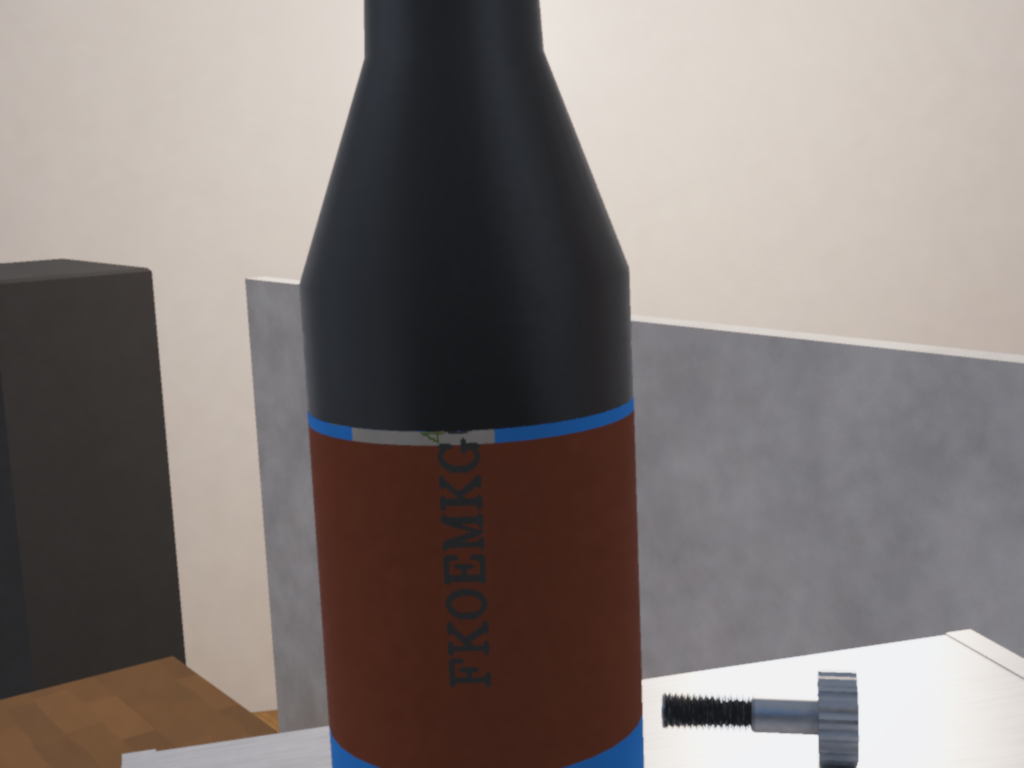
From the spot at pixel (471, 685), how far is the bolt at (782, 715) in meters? 0.15
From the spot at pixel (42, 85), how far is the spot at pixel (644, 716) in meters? 2.83
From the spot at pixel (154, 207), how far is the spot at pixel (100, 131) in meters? 0.20
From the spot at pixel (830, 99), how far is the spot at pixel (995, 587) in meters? 2.72
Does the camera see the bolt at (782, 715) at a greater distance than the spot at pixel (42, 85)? no
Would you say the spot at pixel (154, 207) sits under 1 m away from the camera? no
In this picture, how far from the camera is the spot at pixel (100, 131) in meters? 2.95
